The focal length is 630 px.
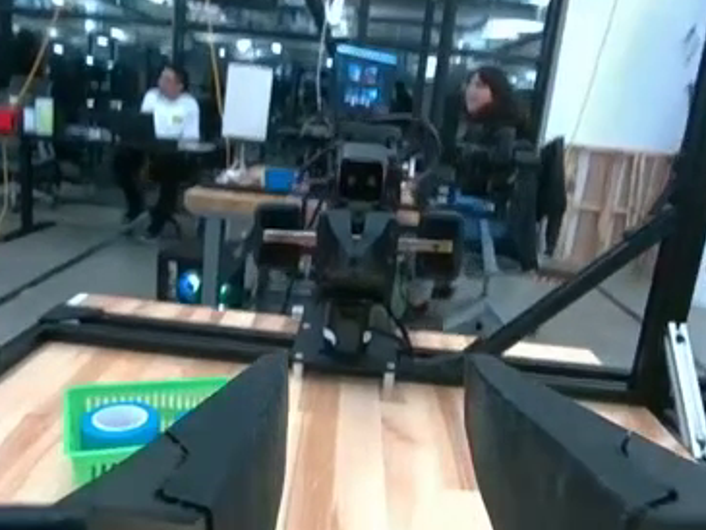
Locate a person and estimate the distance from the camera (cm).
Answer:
[169,111], 431.1 cm

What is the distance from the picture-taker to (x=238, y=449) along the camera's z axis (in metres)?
0.069

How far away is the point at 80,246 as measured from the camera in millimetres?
4436

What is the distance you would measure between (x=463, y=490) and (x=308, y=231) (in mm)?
272

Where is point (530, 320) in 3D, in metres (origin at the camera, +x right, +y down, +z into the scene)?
(0.204, 0.064, 0.733)

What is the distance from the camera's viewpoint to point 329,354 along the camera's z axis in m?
0.741

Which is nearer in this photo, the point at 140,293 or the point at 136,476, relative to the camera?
the point at 136,476

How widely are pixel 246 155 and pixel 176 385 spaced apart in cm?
206.1

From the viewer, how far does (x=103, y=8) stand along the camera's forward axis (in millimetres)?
4966

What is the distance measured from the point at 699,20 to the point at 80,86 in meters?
4.835

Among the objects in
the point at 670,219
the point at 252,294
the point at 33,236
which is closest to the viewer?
the point at 670,219

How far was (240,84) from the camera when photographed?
217.6 cm

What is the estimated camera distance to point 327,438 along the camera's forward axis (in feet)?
1.962

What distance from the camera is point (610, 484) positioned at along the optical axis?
0.064 meters

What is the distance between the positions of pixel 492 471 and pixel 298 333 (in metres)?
0.698

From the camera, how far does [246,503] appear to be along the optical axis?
7.0cm

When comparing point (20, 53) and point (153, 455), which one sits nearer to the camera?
point (153, 455)

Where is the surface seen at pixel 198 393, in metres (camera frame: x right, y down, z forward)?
(-0.141, 0.117, 0.561)
